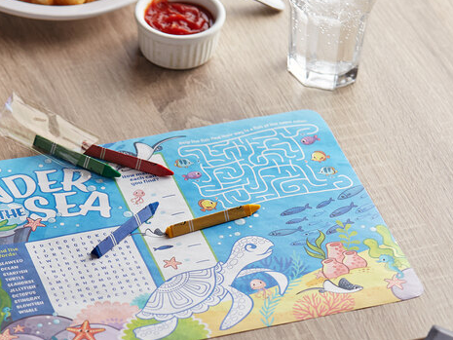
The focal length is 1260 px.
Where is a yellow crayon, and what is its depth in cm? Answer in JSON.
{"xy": [210, 220], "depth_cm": 107.8}
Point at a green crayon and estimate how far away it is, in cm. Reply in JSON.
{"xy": [74, 157], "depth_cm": 112.6}
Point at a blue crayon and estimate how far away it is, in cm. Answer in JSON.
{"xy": [125, 230], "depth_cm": 106.7}
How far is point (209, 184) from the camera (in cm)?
111.7
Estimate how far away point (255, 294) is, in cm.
102.4
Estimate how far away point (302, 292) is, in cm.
102.8
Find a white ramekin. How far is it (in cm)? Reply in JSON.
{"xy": [174, 43], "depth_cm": 121.2}
